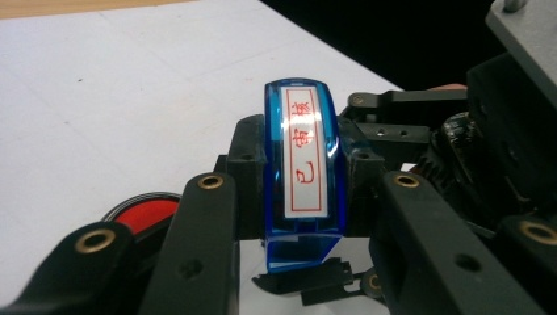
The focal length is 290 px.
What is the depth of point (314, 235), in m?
0.09
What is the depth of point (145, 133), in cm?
23.2
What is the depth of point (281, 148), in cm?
9.1
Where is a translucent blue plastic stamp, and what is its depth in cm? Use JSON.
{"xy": [304, 168], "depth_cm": 8.9}
